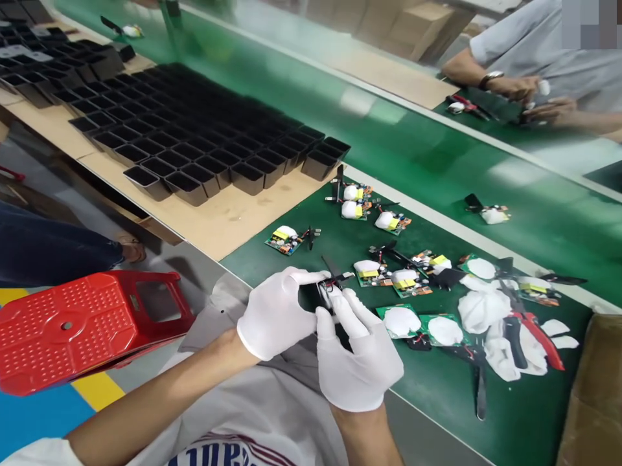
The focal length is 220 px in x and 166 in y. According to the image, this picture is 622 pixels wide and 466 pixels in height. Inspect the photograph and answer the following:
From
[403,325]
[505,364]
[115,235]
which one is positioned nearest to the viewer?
[403,325]

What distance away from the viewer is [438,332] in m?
0.33

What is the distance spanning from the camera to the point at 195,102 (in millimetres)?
402

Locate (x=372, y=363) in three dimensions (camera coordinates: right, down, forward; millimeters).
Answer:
(56, 165, 220)

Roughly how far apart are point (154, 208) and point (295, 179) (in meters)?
0.27

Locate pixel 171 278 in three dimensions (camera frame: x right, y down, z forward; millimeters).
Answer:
(-637, 279, 900)

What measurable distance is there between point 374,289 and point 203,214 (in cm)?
32.8

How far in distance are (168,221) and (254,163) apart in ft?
0.65

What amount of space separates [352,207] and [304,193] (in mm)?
96

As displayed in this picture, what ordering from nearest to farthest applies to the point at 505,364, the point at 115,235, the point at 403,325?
the point at 403,325 < the point at 505,364 < the point at 115,235

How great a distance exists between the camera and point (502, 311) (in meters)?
0.39

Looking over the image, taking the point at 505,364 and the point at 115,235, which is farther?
the point at 115,235

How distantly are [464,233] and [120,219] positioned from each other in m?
1.37

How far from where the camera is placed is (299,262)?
360 millimetres

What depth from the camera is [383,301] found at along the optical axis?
361 mm

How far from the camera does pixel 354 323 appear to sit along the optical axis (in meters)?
0.24

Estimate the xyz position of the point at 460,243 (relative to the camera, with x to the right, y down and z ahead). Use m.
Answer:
(0.286, 0.028, 0.476)

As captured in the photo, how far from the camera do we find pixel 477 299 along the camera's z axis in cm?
39.1

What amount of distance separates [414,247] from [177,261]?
1023 millimetres

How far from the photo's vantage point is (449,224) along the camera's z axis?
0.47 m

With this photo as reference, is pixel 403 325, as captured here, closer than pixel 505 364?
Yes

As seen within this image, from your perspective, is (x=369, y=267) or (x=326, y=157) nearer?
(x=369, y=267)

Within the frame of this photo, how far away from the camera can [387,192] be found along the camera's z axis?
1.561 ft
